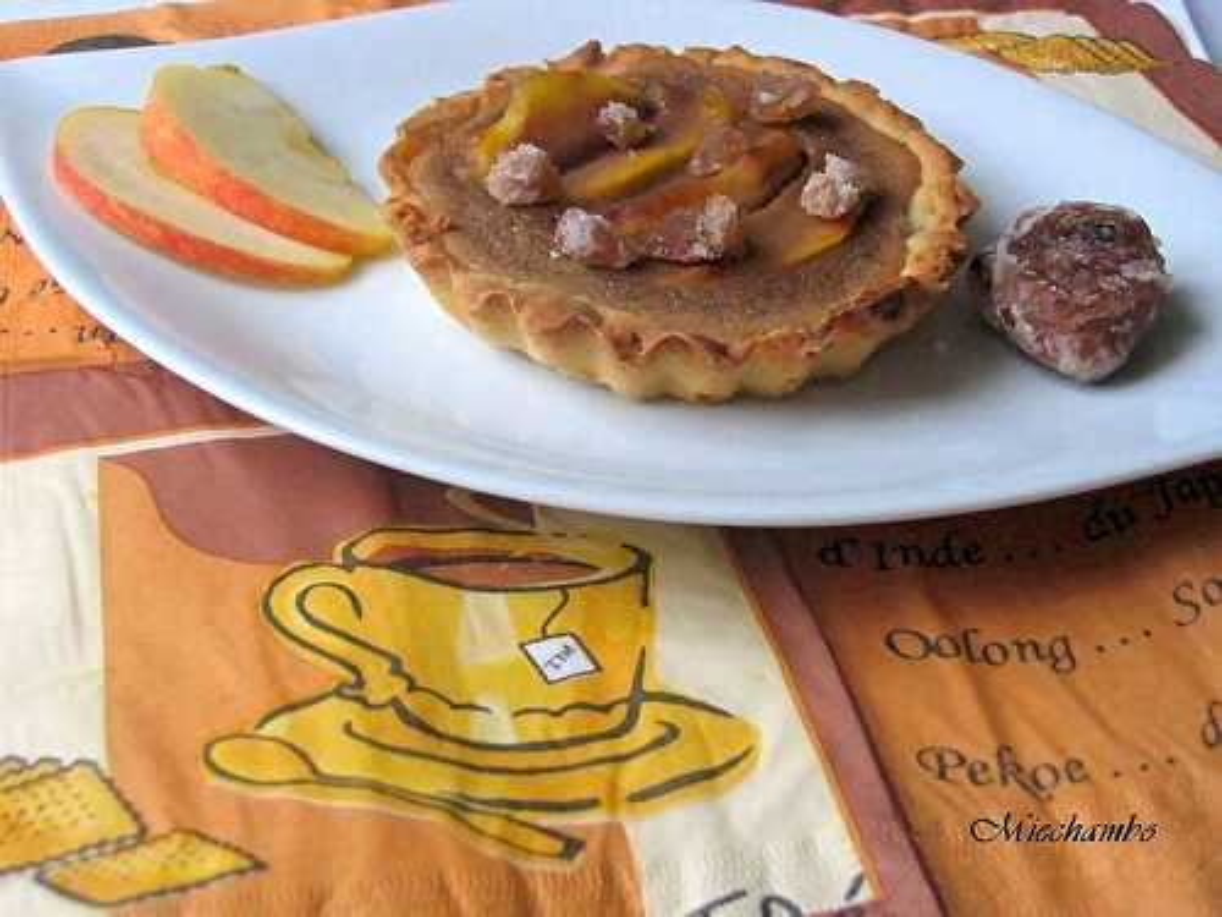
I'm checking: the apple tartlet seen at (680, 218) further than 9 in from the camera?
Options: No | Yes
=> Yes
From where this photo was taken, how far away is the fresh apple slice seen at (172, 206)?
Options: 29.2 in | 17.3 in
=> 17.3 in
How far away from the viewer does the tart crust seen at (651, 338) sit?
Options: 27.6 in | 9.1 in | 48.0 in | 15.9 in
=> 15.9 in
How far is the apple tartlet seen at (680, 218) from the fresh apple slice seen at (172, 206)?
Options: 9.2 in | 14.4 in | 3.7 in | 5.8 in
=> 3.7 in
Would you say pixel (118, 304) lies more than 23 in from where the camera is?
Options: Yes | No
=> No
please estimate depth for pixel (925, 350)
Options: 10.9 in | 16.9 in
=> 16.9 in
